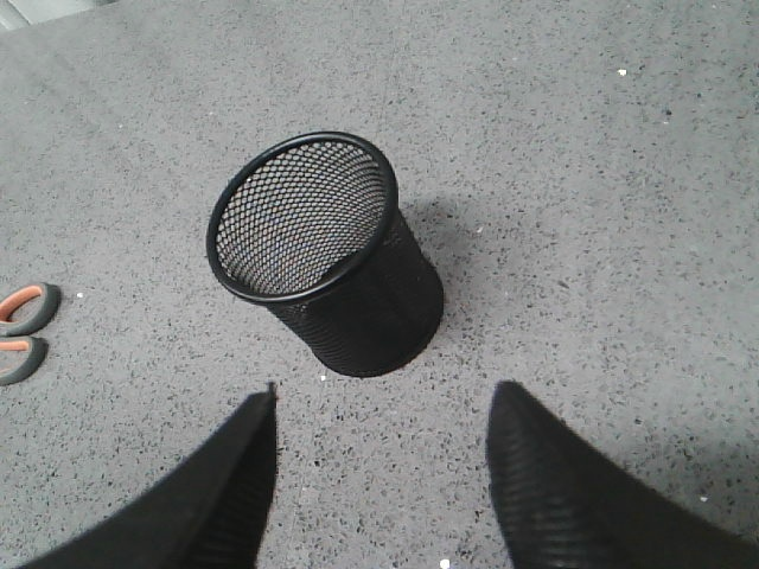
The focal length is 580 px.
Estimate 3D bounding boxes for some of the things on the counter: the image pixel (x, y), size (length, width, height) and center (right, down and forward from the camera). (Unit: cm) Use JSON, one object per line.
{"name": "black mesh pen holder", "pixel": [312, 231], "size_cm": [8.5, 8.4, 9.4], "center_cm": [-1.9, -0.8, 28.5]}

